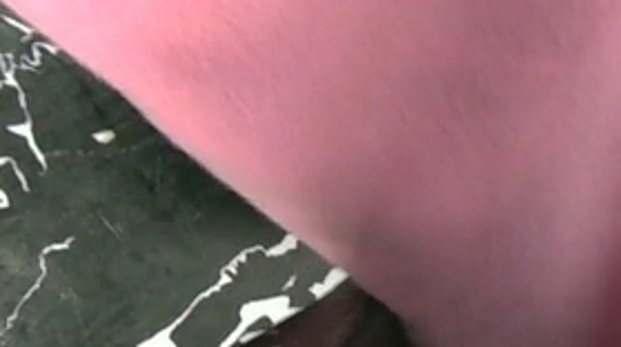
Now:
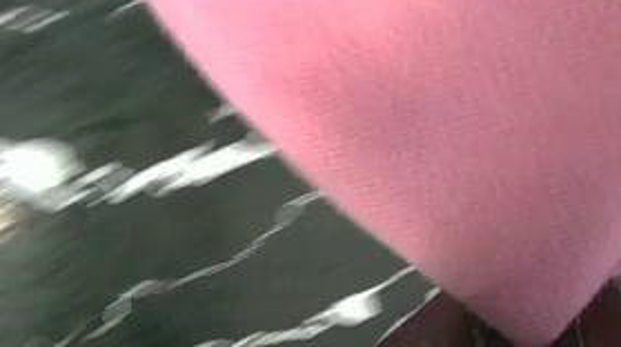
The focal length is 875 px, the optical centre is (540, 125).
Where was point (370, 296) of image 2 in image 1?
[180, 331]
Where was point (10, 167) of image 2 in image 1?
out of view
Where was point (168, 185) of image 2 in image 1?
out of view
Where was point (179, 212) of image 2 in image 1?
out of view
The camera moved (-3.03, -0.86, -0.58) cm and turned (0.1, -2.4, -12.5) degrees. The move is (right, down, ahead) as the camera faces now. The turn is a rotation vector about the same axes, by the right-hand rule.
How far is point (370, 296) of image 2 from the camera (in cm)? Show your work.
Same point in image 1: (180, 331)
Lens distortion: small
Corrected for the turn = (180, 331) rotated by (-0.1, 2.4, 12.5) degrees = (186, 252)
Disparity in x = 186 − 370 = -184 px
Pixels from centre = 186 − 540 = -354 px
Depth = (focal length × move right − pixels from centre × move ahead) / disparity = (875 × (-3.03) − (-354) × (-0.58)) / (-184) = (-2651.25 − 205.32) / (-184) = -2856.57 / (-184) = 15.5 cm
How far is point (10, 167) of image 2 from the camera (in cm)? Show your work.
Same point in image 1: out of view, so can't triangulate
Depth ≈ 12.5 cm
